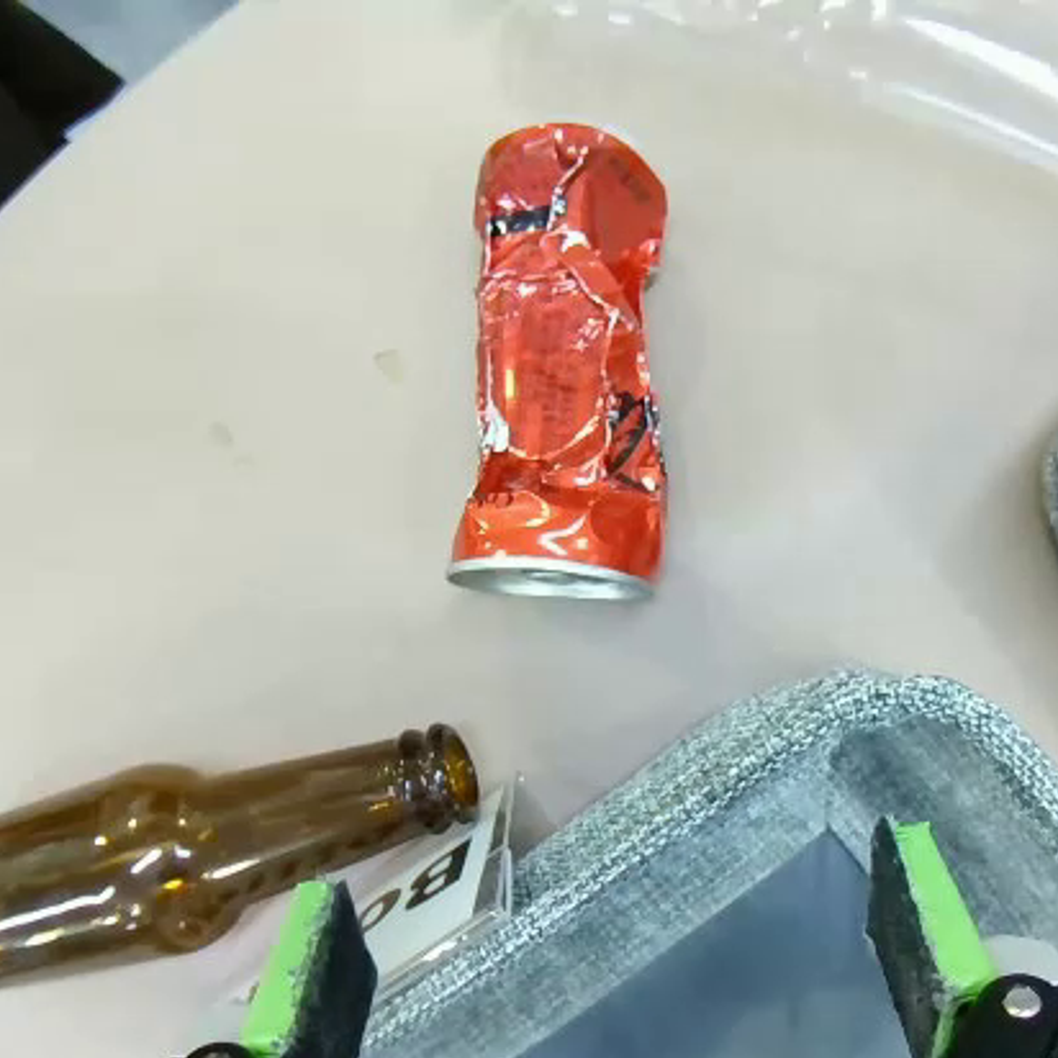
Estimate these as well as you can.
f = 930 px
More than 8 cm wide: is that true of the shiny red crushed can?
No
